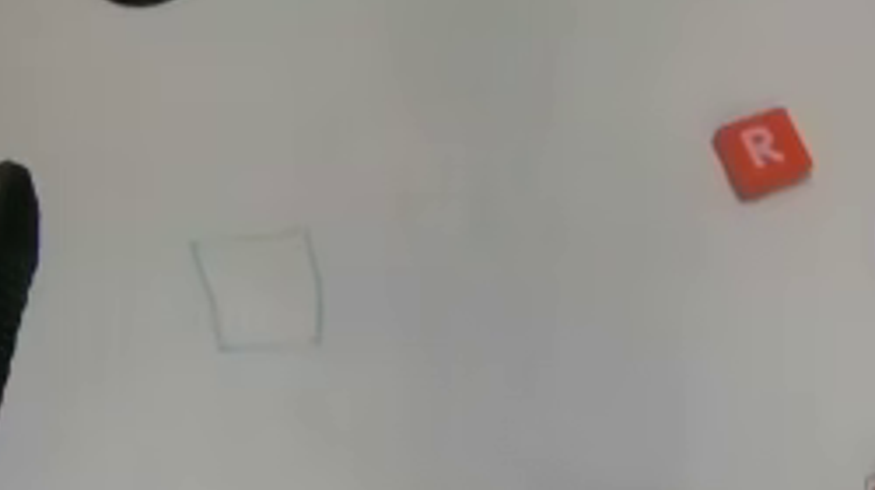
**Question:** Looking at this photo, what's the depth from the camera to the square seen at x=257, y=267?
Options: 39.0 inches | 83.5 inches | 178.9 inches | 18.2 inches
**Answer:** 18.2 inches

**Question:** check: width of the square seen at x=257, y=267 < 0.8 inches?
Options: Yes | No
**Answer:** No

